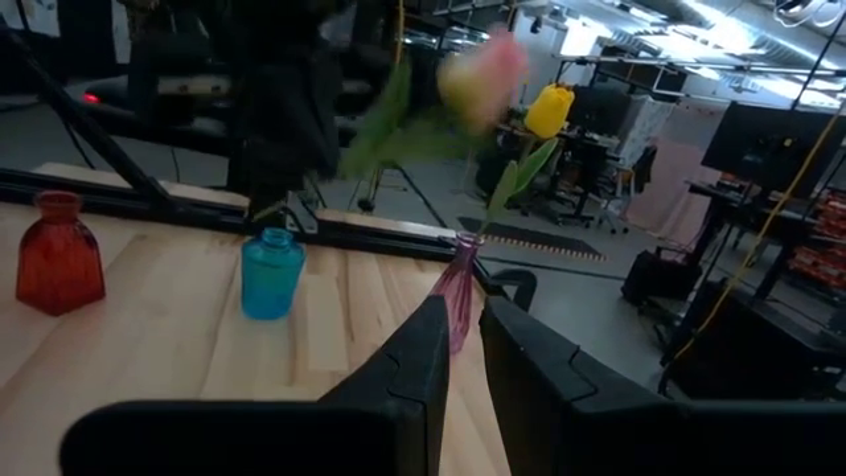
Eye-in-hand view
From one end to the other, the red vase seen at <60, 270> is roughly 116 mm.
